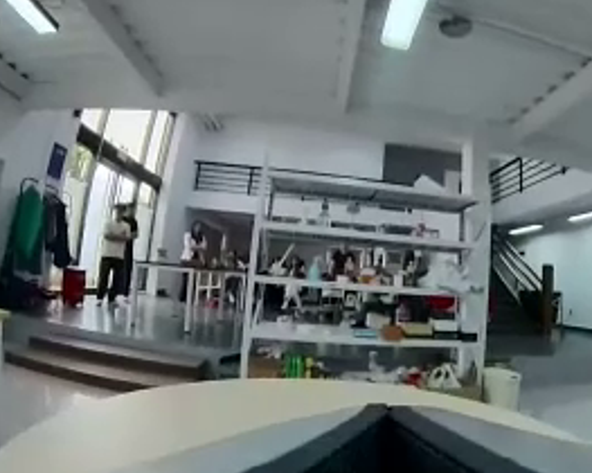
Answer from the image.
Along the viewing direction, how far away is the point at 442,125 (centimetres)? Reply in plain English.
The point at 442,125 has a depth from the camera of 303.9 centimetres.
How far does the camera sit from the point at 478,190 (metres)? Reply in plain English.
The distance between the lens and the point at 478,190 is 2.918 metres.
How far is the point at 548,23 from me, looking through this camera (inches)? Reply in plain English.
In camera coordinates, the point at 548,23 has a depth of 63.2 inches.
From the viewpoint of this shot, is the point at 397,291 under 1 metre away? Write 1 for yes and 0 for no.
0
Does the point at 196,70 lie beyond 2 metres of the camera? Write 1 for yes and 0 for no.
1
